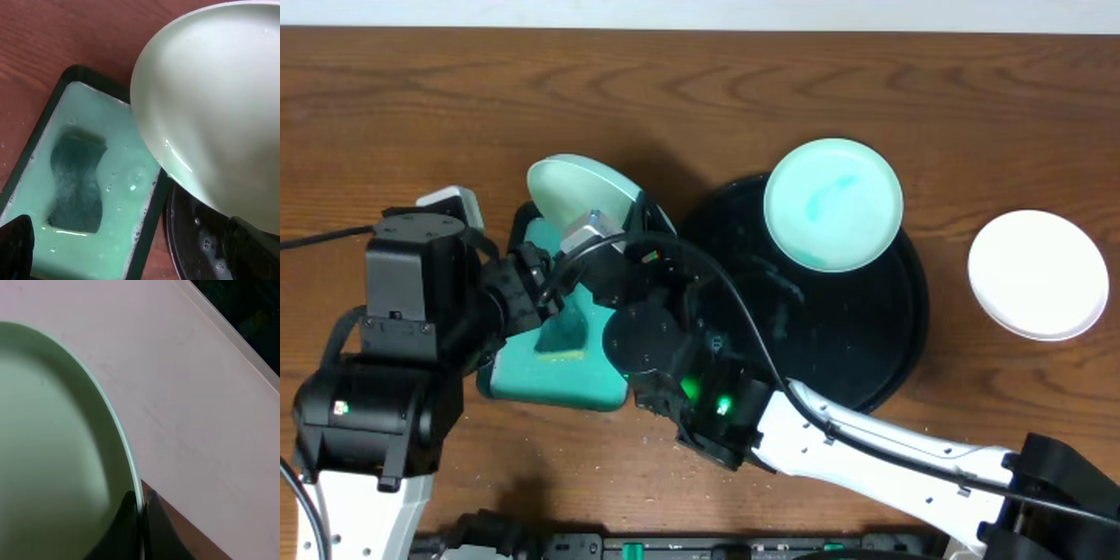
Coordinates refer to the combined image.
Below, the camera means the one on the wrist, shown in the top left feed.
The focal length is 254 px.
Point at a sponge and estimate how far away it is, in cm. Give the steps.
Position in the image: (73, 183)
Edge pixels: (73, 231), (80, 129)
Apparent span = sqrt((80 - 73)^2 + (231 - 129)^2) = 102 px
Real span ≈ 13.4 cm
Depth = focal length * real span / apparent span = 254 * 13.4 / 102 = 33.4 cm
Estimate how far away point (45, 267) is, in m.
0.30
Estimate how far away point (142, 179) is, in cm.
36.1
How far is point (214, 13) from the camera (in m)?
0.12
